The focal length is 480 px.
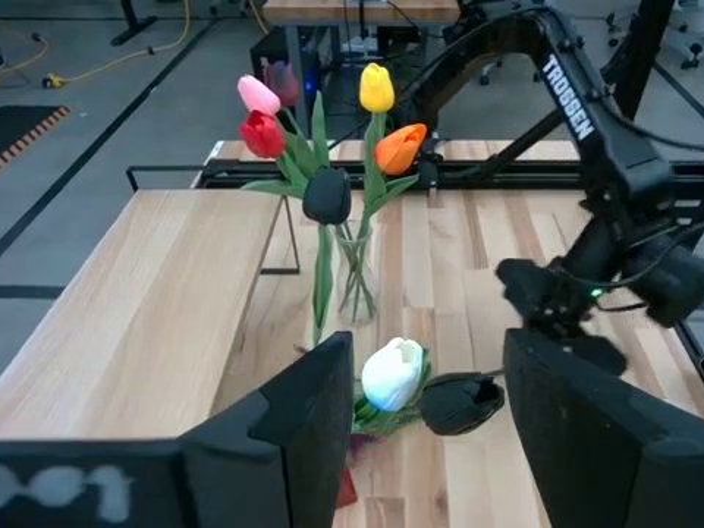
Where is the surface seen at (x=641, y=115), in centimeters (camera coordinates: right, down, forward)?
(188.6, -97.1, 293.3)

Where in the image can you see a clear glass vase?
(354, 279)

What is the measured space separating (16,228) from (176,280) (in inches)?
86.20

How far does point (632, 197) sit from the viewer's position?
429mm

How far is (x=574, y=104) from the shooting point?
0.476 m

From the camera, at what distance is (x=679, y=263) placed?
16.73 inches

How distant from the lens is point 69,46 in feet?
13.698

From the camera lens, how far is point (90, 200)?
2.415 m

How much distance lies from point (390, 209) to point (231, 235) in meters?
0.363

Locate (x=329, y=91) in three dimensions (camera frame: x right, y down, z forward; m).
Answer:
(-0.134, -1.066, 2.960)

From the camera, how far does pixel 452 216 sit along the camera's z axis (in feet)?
2.740

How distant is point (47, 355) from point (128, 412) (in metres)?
0.116

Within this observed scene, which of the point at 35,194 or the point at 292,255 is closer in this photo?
the point at 292,255

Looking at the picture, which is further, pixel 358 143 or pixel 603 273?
pixel 358 143

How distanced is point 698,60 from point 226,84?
143.54 inches

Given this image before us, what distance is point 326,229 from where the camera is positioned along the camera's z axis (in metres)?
0.399

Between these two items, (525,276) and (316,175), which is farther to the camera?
(525,276)

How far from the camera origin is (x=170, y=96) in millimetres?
3325
